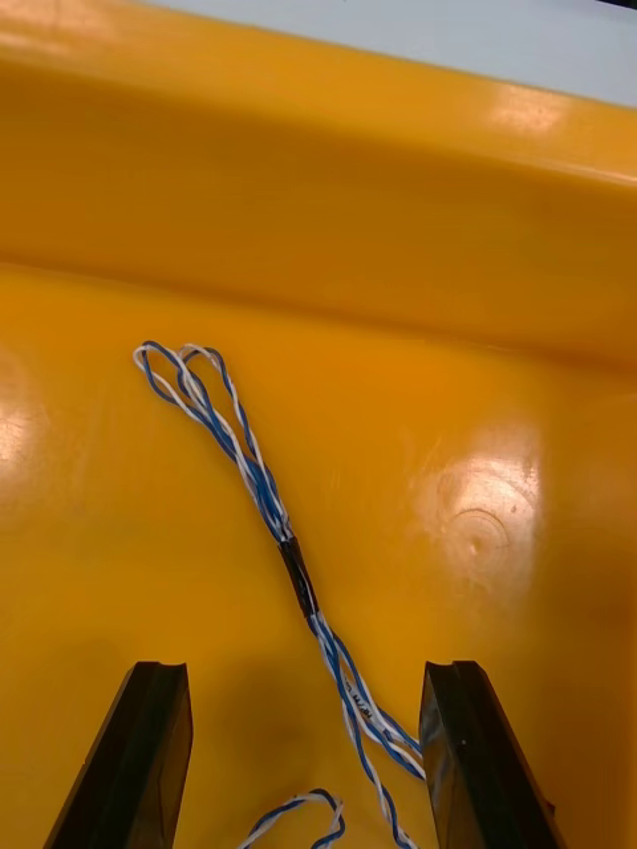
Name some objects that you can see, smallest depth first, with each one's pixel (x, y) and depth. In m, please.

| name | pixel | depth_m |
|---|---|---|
| yellow plastic bin | [416, 285] | 0.122 |
| blue white twisted wire | [361, 713] | 0.126 |

